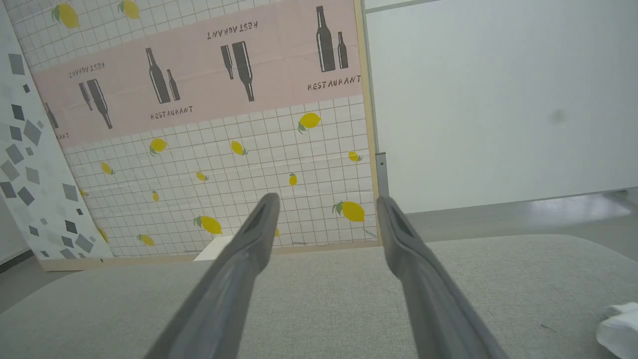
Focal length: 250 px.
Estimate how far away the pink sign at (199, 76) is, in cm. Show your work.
Actual span ≈ 29.4 cm
Edges: (190, 25), (207, 118)
Span in pixels = √((207 - 190)² + (118 - 25)²) = 95 px
Distance from the camera = focal length × actual span / span in pixels = 250 × 29.4 / 95 = 77.4 cm
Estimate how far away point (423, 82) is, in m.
0.885
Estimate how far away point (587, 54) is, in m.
0.790
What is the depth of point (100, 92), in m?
0.863
